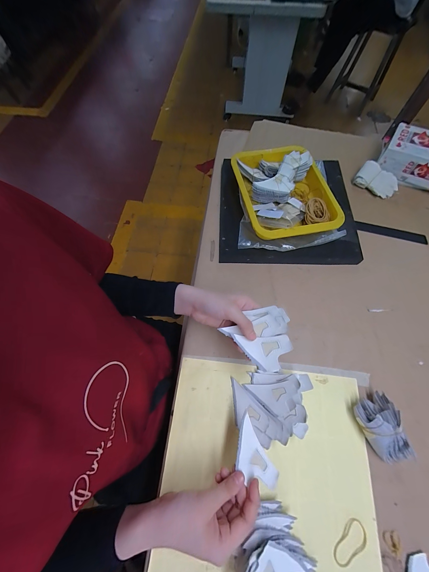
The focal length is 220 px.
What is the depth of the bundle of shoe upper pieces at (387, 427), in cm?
33.7
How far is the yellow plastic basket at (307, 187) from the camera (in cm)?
50.6
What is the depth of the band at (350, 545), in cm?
30.6
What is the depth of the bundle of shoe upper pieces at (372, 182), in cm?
55.7
